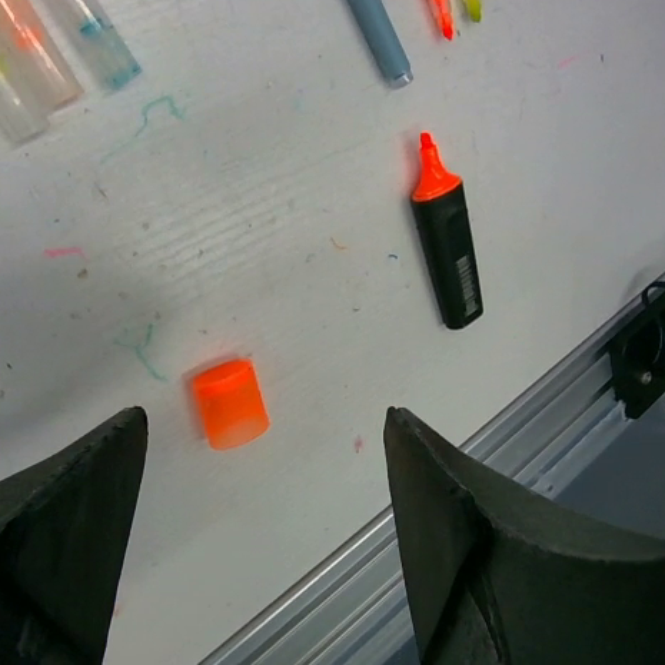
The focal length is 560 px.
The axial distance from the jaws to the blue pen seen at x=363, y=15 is 165 millimeters.
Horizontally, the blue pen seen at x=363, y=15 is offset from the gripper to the right.
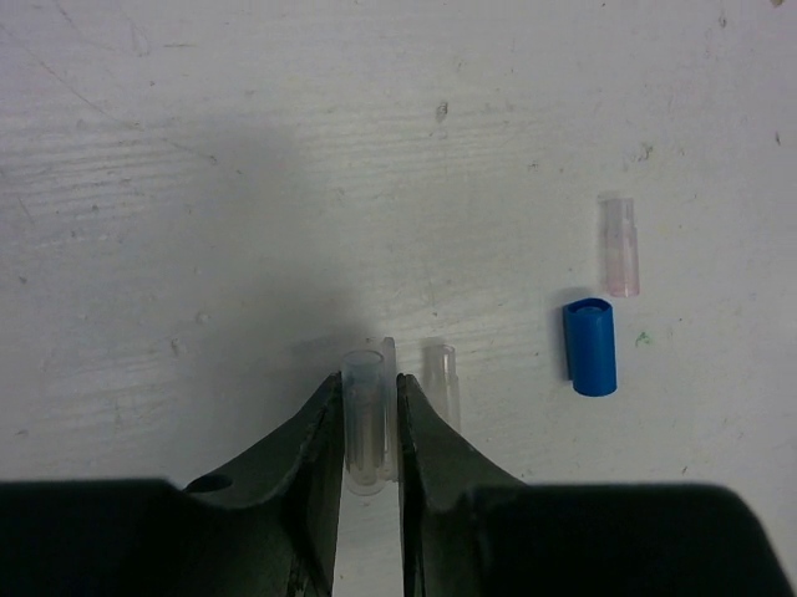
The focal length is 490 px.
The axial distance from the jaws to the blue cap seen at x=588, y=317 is 21 millimeters.
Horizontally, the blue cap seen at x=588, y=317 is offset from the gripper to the right.
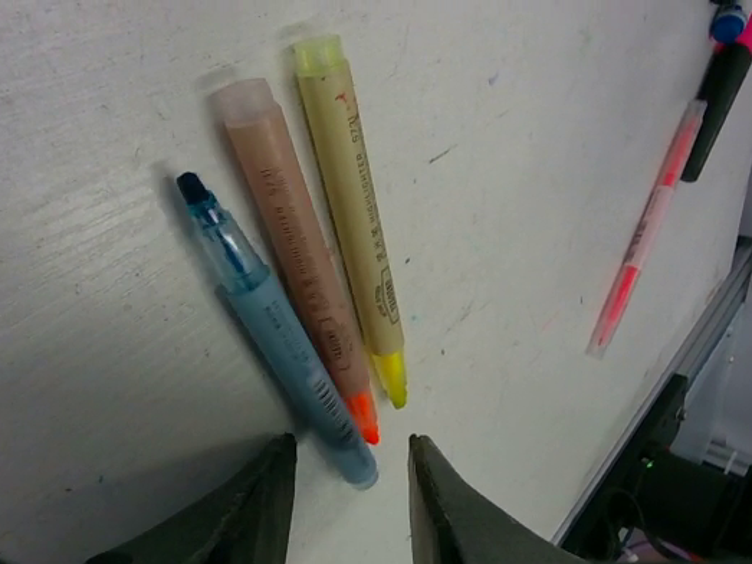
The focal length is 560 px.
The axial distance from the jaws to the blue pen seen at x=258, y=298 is 10 millimeters.
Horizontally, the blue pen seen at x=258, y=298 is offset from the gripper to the left.
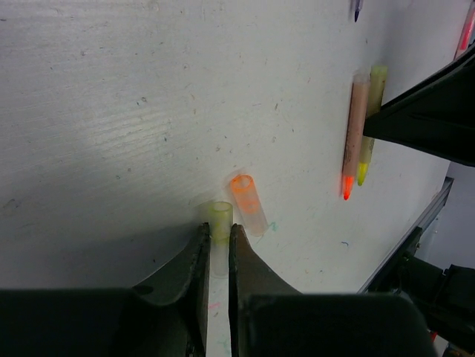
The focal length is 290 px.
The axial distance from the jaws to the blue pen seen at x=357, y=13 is 113 millimeters.
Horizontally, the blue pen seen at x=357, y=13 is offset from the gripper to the right.
